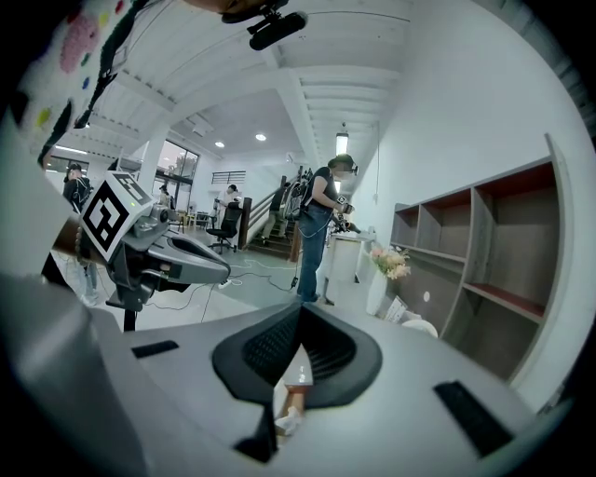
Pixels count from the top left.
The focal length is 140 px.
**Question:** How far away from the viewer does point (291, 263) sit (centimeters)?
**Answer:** 290.9

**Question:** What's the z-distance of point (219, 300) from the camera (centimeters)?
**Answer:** 122.5

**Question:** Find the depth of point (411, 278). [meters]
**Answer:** 0.706

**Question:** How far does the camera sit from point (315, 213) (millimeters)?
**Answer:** 1235

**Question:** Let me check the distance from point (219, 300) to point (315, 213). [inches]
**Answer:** 50.0

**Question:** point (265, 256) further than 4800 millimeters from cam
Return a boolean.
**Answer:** false

